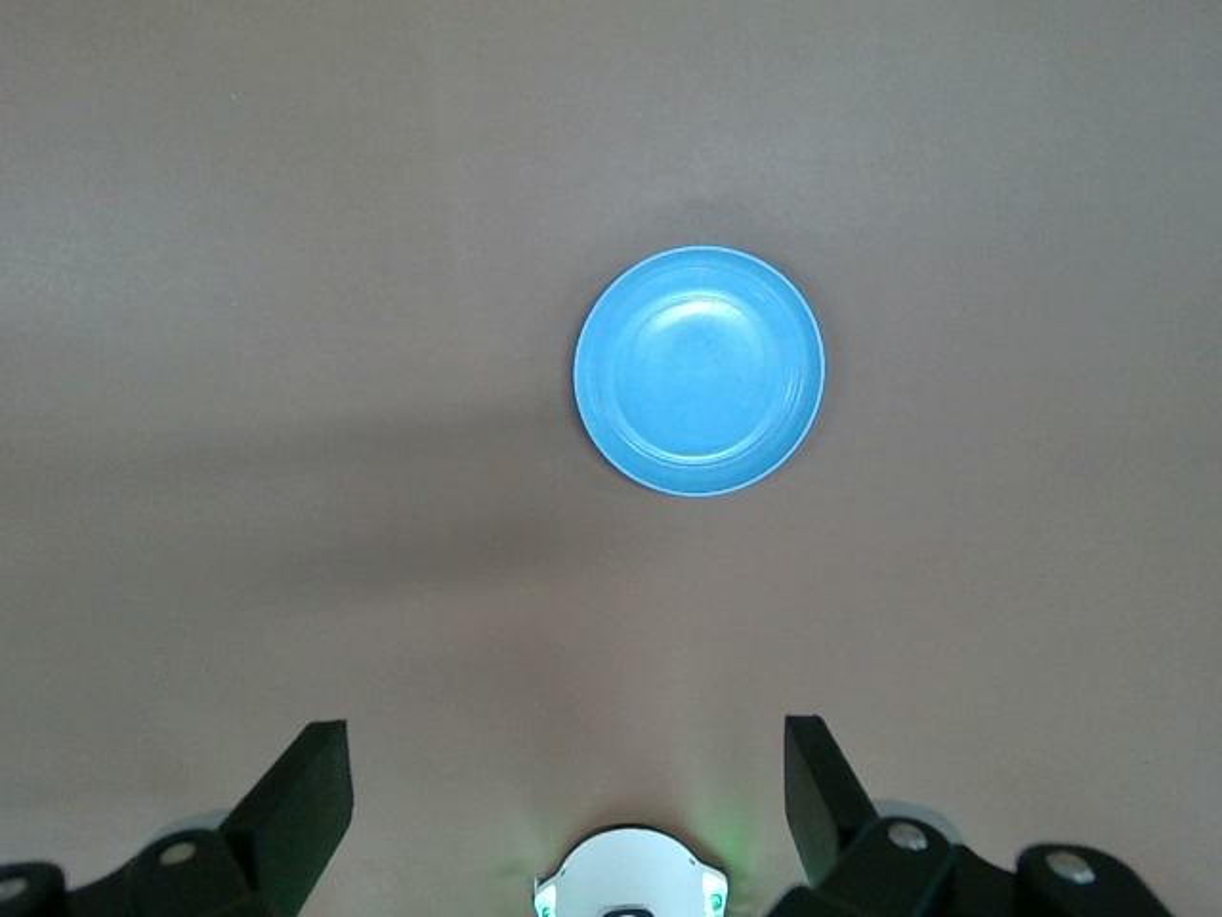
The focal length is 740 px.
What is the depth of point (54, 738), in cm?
68.9
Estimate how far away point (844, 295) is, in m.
0.59
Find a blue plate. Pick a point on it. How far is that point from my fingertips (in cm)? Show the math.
Where the fingertips would meet: at (566, 730), depth ~ 16.4 cm
Blue plate: at (697, 367), depth ~ 59.6 cm
Ahead = object depth - fingertip depth = 59.6 - 16.4 = 43.2 cm
Right of the fingertips ~ 7.7 cm
Down from the fingertips ~ -13.5 cm
Total distance = sqrt(ahead**2 + right**2 + down**2) = sqrt(43.2**2 + 7.7**2 + (-13.5)**2) = 45.9 cm
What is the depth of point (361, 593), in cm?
65.1
